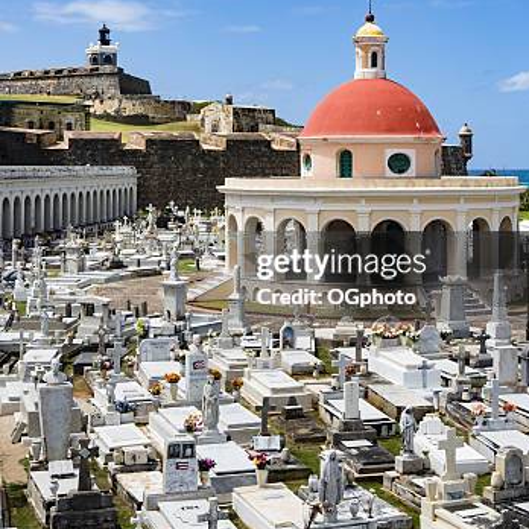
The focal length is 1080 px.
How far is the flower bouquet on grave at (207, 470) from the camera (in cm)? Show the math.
Endpoints: (206, 457), (206, 487)
Real size ≈ 37.1 cm
Size in the image = 487 - 457 = 30 px
Distance from the camera = focal length · real size / size in the image = 1080 · 37.1 / 30 = 1335.6 cm
